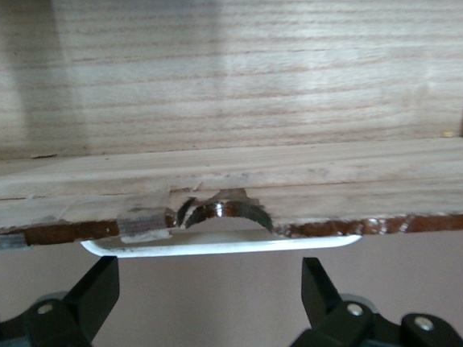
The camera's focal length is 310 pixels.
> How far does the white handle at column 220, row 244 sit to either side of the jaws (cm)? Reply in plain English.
Measured sideways from the fingers, the position of the white handle at column 220, row 244 is 0.6 centimetres right.
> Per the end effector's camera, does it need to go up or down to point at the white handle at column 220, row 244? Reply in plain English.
From the wrist cam's viewpoint, getting the tool on the white handle at column 220, row 244 means going up.
